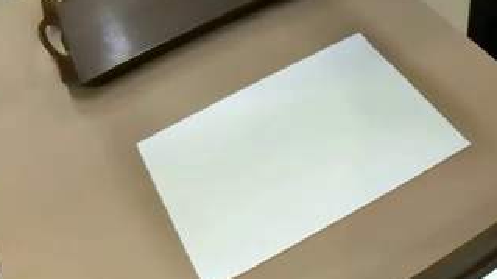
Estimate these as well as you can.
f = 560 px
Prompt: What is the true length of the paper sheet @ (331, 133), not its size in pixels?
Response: Roughly 29.3 cm.

